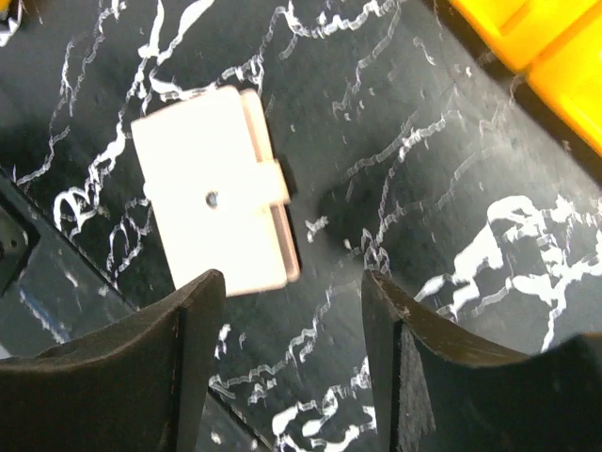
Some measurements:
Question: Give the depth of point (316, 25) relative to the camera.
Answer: around 0.212 m

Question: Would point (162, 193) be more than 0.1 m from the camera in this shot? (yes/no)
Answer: yes

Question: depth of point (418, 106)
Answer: around 0.201 m

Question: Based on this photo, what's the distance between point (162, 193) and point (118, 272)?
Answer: around 0.080 m

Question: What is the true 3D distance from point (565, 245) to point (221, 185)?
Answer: around 0.182 m

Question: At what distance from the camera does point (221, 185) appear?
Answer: around 0.239 m

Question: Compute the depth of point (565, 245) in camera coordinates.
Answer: around 0.188 m

